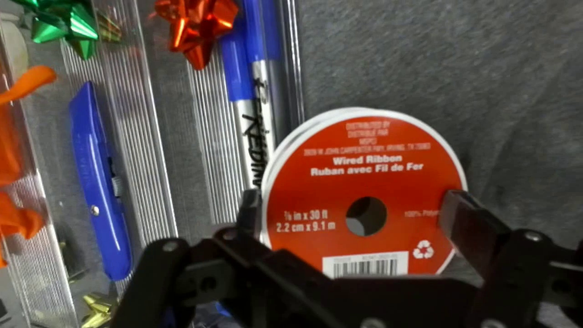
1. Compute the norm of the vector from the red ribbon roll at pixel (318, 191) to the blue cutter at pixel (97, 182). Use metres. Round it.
0.16
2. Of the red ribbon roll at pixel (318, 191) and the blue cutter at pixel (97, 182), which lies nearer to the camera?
red ribbon roll
